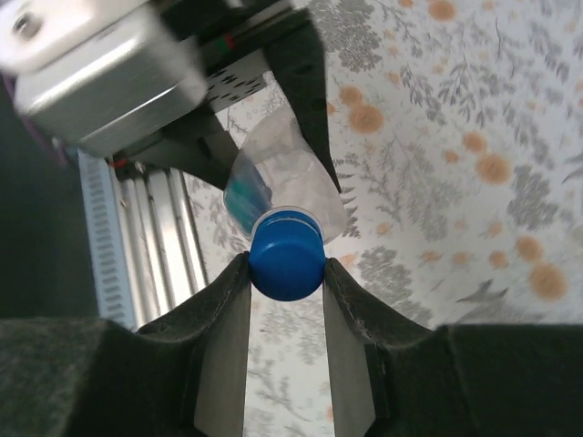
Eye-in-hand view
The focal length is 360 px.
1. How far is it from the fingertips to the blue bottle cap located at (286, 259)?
1.7 cm
